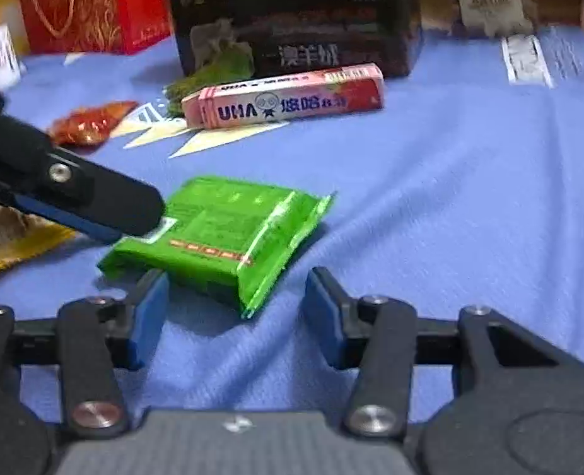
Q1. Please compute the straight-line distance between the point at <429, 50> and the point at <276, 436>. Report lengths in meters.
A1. Roughly 0.386 meters.

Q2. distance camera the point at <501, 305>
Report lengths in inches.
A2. About 5.6 inches from the camera.

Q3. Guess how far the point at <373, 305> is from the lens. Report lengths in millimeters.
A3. Close to 100 millimeters.

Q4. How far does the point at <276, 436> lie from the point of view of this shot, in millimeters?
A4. It's roughly 58 millimeters from the lens.

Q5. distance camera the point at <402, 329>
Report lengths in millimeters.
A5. I'd estimate 89 millimeters.

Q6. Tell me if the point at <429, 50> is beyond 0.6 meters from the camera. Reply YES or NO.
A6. NO

